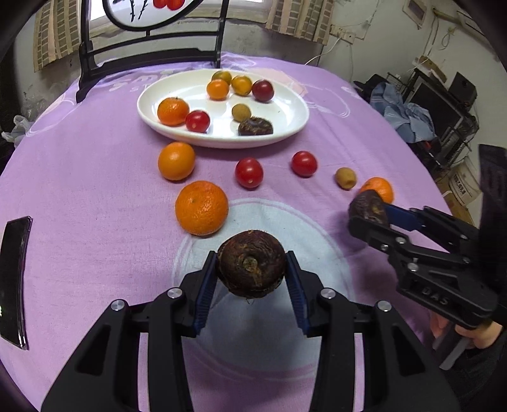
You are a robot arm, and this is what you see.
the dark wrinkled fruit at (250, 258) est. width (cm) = 4
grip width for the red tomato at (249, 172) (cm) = 3
